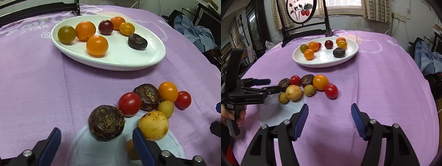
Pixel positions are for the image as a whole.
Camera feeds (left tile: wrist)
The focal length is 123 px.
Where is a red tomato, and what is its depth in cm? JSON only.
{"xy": [130, 103], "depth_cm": 14.3}
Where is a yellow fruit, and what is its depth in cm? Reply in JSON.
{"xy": [153, 125], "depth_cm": 12.0}
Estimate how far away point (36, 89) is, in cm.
16.8
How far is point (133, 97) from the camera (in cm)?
14.5
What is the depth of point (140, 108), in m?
0.166
